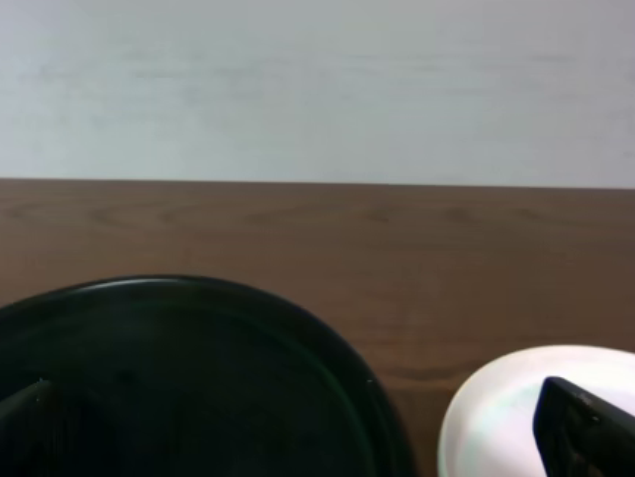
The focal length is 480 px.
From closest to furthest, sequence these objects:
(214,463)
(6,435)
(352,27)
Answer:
(6,435) → (214,463) → (352,27)

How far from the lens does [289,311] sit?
1.209 ft

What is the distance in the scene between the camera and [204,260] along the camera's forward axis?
0.46 m

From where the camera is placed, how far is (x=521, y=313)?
388 millimetres

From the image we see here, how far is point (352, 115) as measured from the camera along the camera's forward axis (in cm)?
57.4

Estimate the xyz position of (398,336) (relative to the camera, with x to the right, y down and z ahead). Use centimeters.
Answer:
(6.0, 7.5, 36.3)

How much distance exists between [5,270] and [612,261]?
1.894ft

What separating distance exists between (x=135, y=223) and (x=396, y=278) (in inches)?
11.75

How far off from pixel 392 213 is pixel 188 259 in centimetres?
23.2

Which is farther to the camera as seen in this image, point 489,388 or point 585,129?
point 585,129

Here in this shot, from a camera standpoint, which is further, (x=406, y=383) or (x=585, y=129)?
(x=585, y=129)

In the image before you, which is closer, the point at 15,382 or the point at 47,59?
the point at 15,382

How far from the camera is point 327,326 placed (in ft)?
1.18

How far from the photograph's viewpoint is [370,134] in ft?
1.91

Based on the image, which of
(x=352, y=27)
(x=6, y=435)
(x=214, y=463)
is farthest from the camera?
(x=352, y=27)

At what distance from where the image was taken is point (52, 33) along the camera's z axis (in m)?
0.56

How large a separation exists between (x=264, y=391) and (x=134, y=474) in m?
0.09

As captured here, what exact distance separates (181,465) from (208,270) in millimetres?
206

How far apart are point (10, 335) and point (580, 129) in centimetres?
61.1

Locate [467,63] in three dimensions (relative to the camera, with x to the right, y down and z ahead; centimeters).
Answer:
(16.3, -19.2, 53.4)

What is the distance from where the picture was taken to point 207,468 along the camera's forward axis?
0.26 metres

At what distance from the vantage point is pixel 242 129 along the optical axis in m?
0.59

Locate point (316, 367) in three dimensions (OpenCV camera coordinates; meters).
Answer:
(-0.001, 0.090, 0.331)
